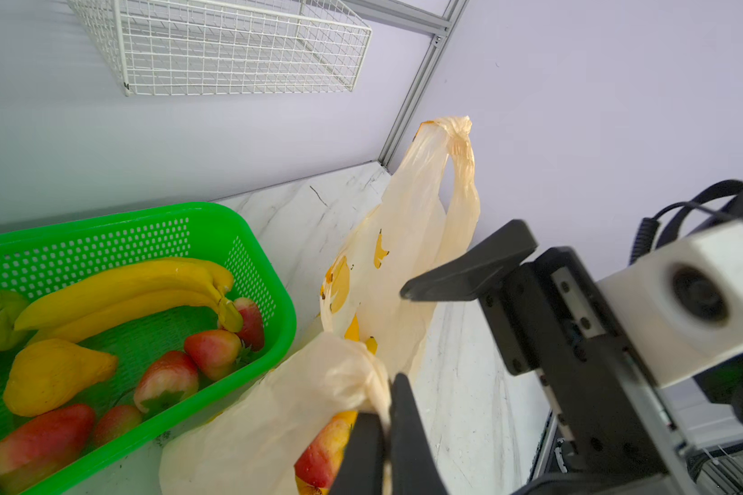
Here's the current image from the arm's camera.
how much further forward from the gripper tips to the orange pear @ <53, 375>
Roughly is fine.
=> about 15 centimeters
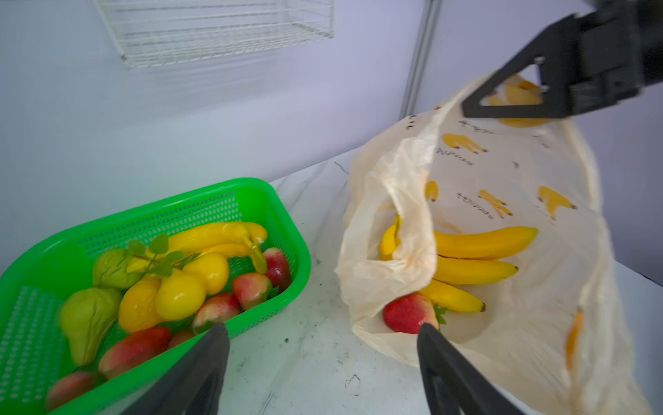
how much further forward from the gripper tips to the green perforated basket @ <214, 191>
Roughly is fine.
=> about 34 centimeters
